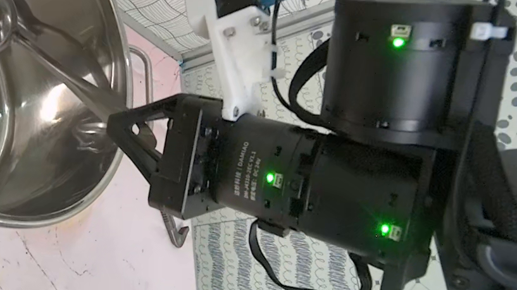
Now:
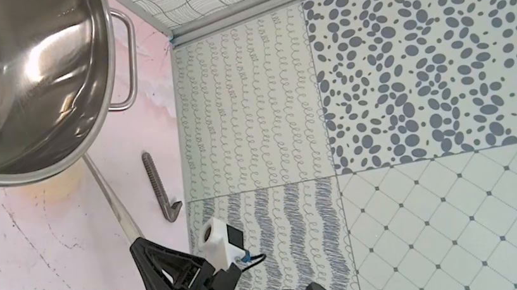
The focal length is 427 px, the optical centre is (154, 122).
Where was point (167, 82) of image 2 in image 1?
hidden
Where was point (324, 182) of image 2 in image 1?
hidden
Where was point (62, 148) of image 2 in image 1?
[81, 185]
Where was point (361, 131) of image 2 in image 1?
hidden
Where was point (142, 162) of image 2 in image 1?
hidden
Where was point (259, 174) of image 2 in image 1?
hidden
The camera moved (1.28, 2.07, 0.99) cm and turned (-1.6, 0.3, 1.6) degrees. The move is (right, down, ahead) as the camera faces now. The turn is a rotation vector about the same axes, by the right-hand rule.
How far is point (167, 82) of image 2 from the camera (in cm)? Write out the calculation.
Match in image 1: hidden, so can't triangulate
Estimated depth: about 84.5 cm
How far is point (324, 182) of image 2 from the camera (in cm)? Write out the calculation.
Match in image 1: hidden, so can't triangulate
Estimated depth: about 74.4 cm
